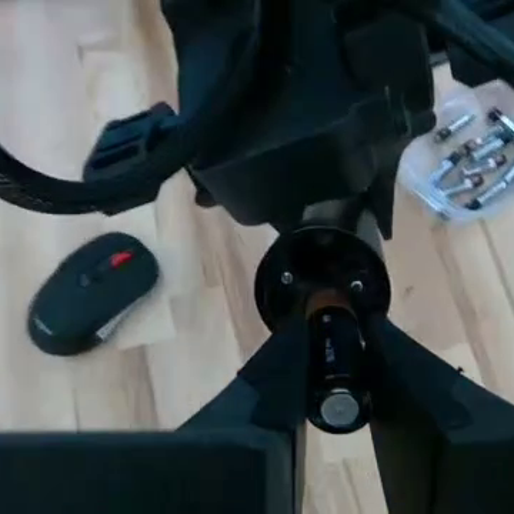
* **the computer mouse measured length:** 11 cm
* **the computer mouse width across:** 6 cm
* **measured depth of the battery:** 9 cm
